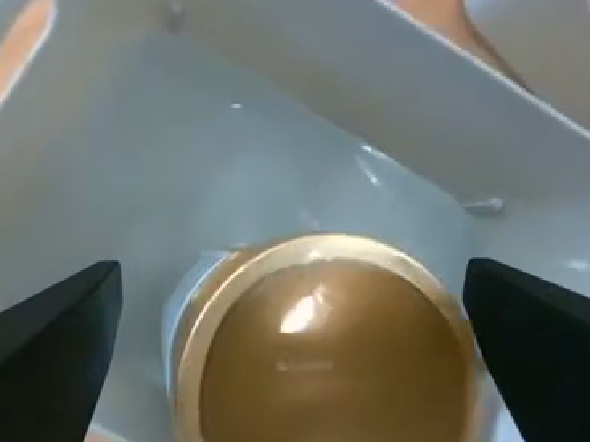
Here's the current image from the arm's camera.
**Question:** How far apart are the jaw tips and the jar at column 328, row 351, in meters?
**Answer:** 0.018 m

